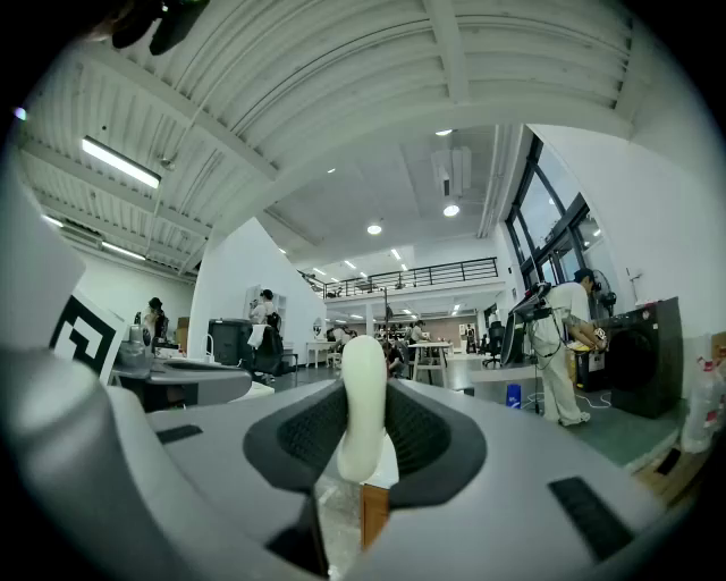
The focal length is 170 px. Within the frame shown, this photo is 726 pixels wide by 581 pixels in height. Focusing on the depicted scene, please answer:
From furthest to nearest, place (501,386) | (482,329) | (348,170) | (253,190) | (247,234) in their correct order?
(482,329), (348,170), (247,234), (501,386), (253,190)

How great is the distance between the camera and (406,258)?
26.691 ft

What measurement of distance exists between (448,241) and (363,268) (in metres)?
4.577

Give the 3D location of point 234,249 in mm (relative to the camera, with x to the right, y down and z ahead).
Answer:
(-2633, -884, 2888)

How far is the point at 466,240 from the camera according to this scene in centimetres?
627.5

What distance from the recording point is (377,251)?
7.452m

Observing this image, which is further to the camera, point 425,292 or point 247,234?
point 425,292

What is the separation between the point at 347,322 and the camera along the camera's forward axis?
8592 millimetres

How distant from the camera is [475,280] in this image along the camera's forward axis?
5.517 metres

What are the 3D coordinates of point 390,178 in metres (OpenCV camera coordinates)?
(0.776, -3.564, 4.732)

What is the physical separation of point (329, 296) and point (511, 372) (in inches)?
286.79

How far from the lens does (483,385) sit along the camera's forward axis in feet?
7.727

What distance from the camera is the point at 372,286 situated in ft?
24.627

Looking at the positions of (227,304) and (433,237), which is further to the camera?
(433,237)

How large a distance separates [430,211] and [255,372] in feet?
22.598

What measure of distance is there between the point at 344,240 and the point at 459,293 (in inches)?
217.57

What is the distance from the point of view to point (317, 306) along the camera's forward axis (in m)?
5.475

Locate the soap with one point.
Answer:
(363, 404)
